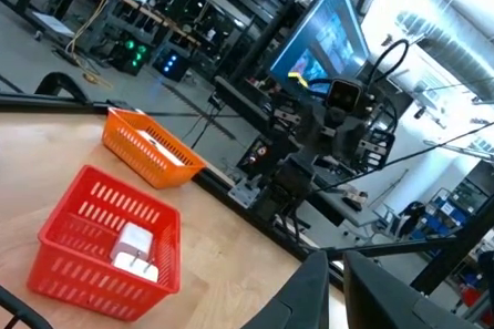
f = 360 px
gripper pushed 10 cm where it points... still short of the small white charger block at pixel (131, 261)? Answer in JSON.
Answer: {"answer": true}
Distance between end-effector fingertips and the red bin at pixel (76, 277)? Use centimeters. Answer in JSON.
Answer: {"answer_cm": 25.0}
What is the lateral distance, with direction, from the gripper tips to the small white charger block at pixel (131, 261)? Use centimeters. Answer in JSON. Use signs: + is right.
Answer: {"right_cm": -16.2}
